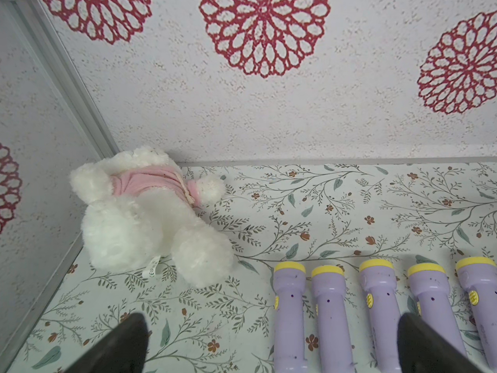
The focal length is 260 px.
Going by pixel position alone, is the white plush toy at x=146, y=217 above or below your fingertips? above
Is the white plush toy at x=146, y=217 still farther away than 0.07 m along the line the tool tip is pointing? yes
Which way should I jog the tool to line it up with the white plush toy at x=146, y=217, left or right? left
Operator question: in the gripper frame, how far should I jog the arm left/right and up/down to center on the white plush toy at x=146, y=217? left 0.141 m and down 0.078 m
